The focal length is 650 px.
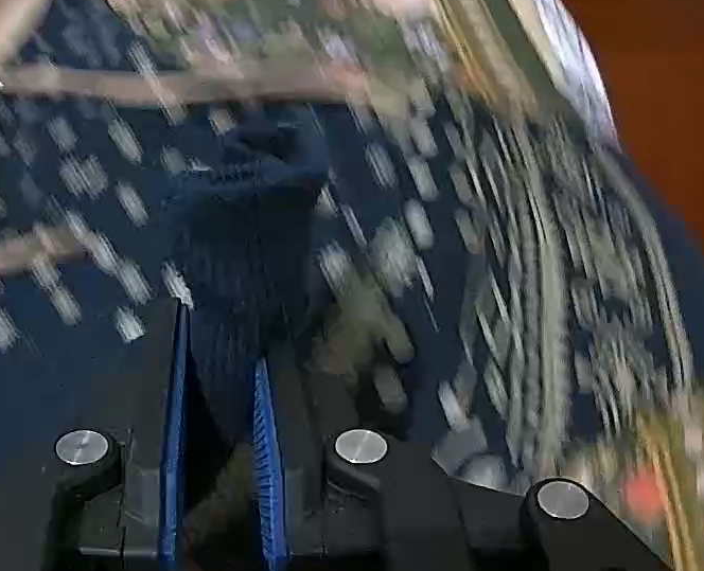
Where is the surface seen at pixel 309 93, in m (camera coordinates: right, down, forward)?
(-0.016, -0.075, 0.251)

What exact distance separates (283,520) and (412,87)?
0.213 meters

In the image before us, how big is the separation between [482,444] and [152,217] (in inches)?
5.88

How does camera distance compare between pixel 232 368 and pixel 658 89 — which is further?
pixel 658 89

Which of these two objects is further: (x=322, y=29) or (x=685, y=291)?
(x=322, y=29)

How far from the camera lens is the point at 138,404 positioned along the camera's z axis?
0.088 m

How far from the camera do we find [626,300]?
0.825 ft

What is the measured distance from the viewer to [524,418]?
0.214m

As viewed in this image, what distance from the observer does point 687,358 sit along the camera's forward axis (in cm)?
24.4

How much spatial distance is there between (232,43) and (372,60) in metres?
0.092

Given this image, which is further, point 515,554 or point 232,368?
point 232,368

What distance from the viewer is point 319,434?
0.088 m

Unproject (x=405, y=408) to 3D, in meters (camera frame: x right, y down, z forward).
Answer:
(0.017, 0.038, 0.203)

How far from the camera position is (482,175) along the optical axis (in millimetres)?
251

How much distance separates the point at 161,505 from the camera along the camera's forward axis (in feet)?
0.241

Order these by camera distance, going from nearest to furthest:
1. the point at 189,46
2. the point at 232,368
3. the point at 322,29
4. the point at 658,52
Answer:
the point at 232,368
the point at 189,46
the point at 322,29
the point at 658,52

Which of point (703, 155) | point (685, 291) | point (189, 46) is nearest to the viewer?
point (685, 291)

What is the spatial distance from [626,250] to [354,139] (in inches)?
5.03

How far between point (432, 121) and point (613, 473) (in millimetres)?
148

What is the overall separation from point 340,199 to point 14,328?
0.142 meters

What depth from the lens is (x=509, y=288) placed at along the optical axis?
0.785 ft

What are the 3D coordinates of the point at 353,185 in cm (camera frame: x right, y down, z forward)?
(0.1, -3.6, 23.5)

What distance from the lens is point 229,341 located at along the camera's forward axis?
0.331ft
